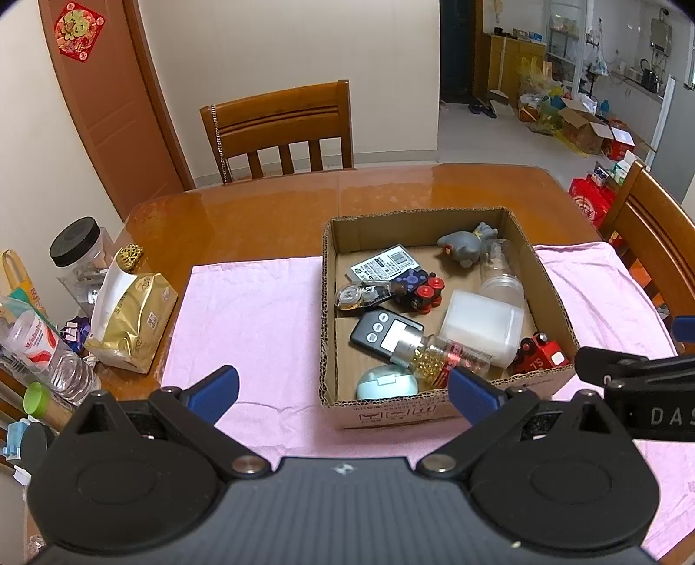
camera depth of the grey toy at pixel (x=467, y=250) (inches): 14.8
closest to lens, the spot at pixel (x=231, y=92) or the white card at pixel (x=382, y=263): white card at pixel (x=382, y=263)
the cardboard box at pixel (x=334, y=409)–the blue-and-red toy at pixel (x=415, y=289) distance (inches): 6.6
farther from camera (the mint round case at pixel (x=387, y=383) vs the table at pixel (x=268, y=224)): table
closer: the white plastic container at pixel (x=480, y=328) or the spot at pixel (x=227, y=131): white plastic container at pixel (x=480, y=328)
front-most of the pink cloth at pixel (x=251, y=313), the cardboard box at pixel (x=334, y=409): cardboard box
extra depth of the black digital timer at pixel (x=382, y=333) over the red toy train at pixel (x=541, y=352) (inches): 3.0
dist the red toy train at pixel (x=541, y=352) to the spot at pixel (x=227, y=131) (inches): 32.3
